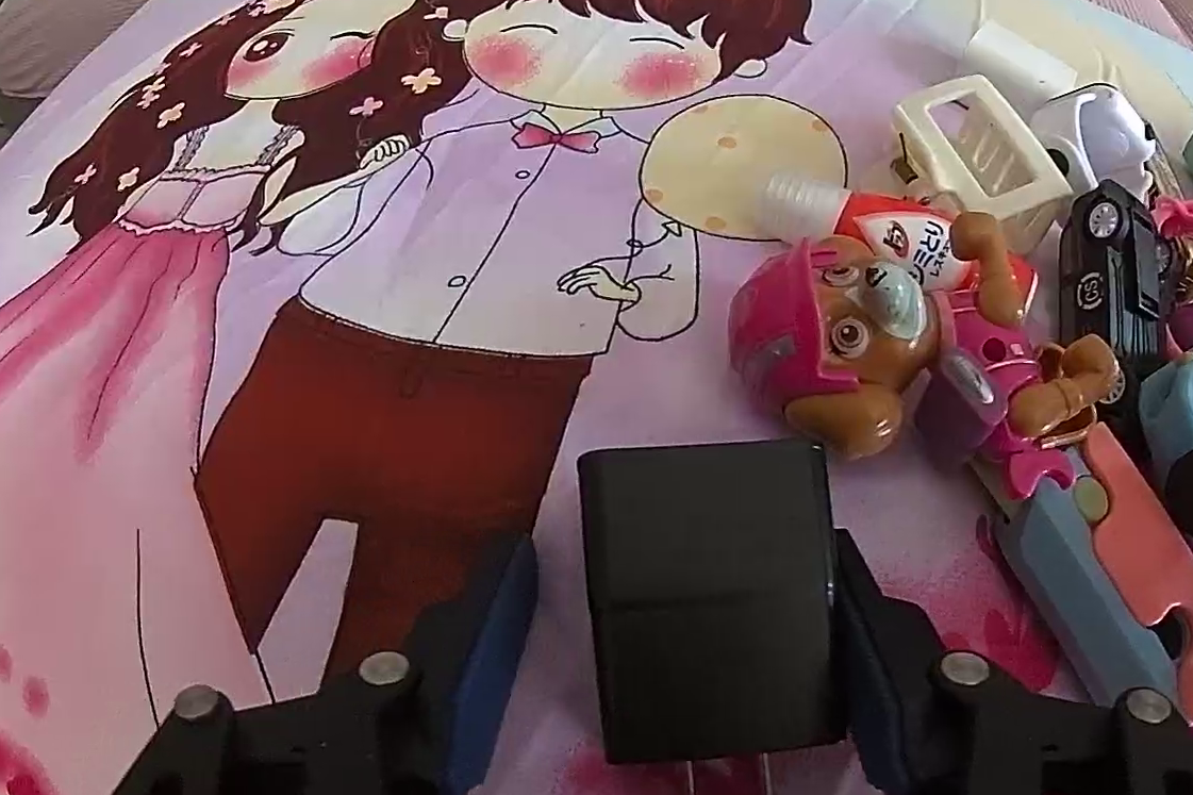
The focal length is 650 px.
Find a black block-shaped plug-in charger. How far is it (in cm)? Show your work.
Pixel: (708, 546)
Edge pixels: (590, 610), (832, 591)
Size in pixels = √((832 − 590)² + (610 − 591)²) = 243 px
Physical size ≈ 3.7 cm
Depth = focal length × physical size ÷ size in pixels = 650 × 3.7 ÷ 243 = 9.9 cm
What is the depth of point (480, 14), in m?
0.214
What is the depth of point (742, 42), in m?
0.212
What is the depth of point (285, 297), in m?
0.148
